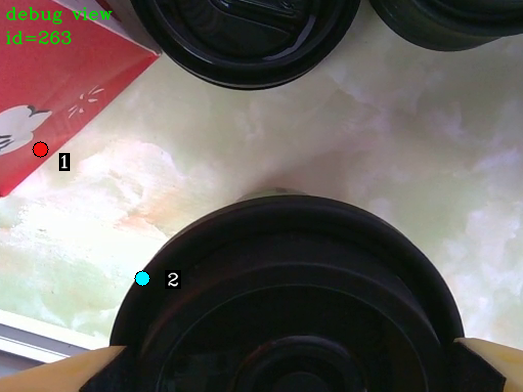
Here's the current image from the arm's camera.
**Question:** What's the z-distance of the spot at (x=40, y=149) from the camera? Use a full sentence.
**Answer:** The range from the camera to the spot at (x=40, y=149) is 18.2 centimetres.

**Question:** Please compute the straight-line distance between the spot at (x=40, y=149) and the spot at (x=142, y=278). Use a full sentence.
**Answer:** As the crow flies, the spot at (x=40, y=149) to the spot at (x=142, y=278) is 11.6 centimetres.

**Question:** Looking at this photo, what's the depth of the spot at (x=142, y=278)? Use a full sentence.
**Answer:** The camera depth at the spot at (x=142, y=278) is 9.8 centimetres.

